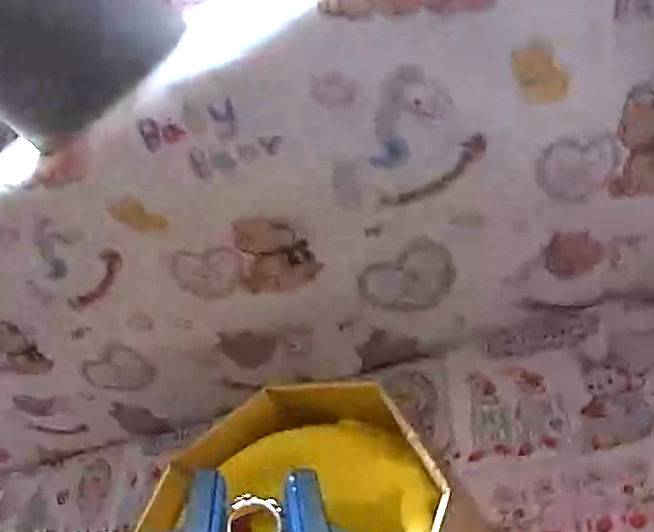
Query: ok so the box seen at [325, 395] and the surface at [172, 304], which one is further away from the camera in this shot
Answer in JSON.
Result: {"estimate": "surface at [172, 304]"}
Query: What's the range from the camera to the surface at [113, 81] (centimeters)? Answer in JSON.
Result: {"estimate_cm": 17.8}
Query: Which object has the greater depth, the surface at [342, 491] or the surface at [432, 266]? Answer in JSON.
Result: {"estimate": "surface at [432, 266]"}
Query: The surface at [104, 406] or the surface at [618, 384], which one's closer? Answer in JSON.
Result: {"estimate": "surface at [618, 384]"}
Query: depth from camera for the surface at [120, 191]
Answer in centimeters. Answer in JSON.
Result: {"estimate_cm": 17.5}
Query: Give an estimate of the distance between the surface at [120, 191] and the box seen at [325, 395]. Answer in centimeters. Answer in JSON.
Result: {"estimate_cm": 9.4}
